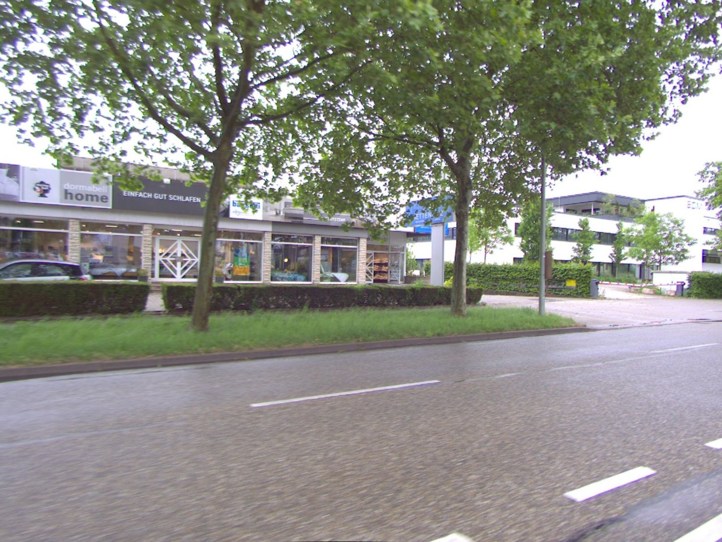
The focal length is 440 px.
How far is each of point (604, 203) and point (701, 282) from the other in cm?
2430

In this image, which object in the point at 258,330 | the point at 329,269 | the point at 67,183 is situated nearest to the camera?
the point at 258,330

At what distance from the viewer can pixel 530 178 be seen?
15409 mm

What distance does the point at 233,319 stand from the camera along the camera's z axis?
34.5 feet

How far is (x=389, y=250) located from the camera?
31728mm

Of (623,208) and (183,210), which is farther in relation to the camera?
(623,208)

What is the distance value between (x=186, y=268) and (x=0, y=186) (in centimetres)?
825

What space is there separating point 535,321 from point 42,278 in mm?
14071

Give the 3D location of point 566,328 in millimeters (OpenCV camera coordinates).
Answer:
(6143, 1652, 13585)

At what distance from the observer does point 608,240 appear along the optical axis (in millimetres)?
53430

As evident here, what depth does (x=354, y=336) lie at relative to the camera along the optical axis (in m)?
10.1

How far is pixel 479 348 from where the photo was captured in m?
9.56

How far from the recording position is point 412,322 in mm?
11386

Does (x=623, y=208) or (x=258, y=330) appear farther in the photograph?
(x=623, y=208)

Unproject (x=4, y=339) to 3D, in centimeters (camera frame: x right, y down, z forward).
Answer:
(-615, 113, 738)

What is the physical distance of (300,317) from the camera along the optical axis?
1197 cm

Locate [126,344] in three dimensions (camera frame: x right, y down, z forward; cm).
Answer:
(-426, 128, 787)

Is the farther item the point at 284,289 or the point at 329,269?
the point at 329,269

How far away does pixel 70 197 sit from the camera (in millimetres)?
18819

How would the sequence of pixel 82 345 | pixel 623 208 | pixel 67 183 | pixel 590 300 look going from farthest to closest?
pixel 623 208 > pixel 590 300 > pixel 67 183 > pixel 82 345

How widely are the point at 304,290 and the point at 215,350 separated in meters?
7.54

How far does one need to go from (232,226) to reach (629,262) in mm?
51243

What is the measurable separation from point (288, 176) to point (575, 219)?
41040mm
